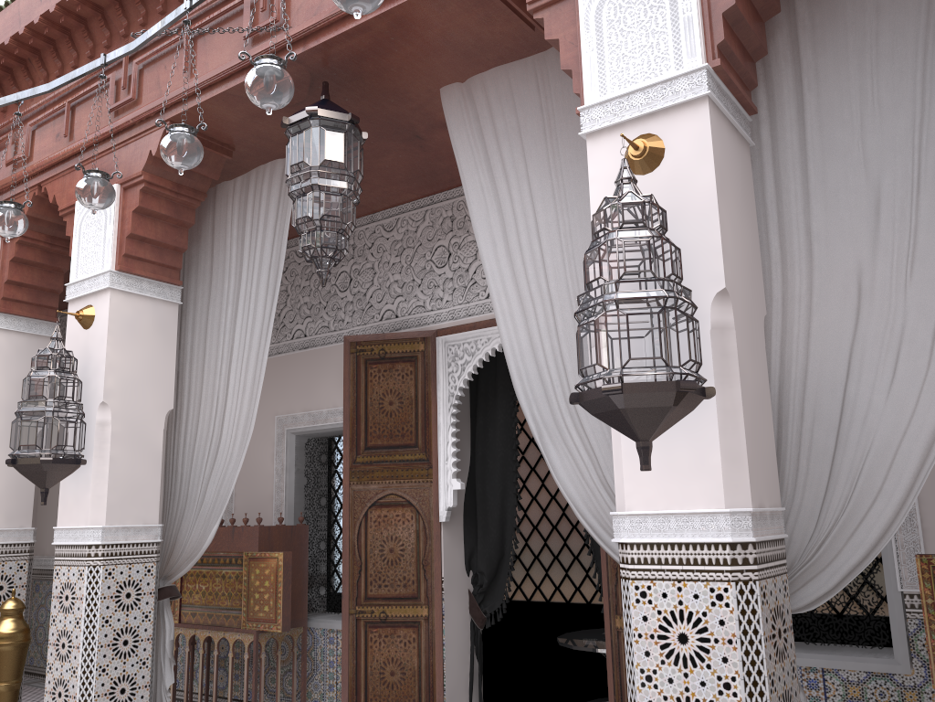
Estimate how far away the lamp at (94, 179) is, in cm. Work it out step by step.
Endpoints: (104, 53), (109, 206)
True span ≈ 33.0 cm
Span in pixels = √((109 - 104)² + (206 - 53)²) = 153 px
Focal length ≈ 810 px
Depth = focal length × true span / span in pixels = 810 × 33.0 / 153 = 174.7 cm
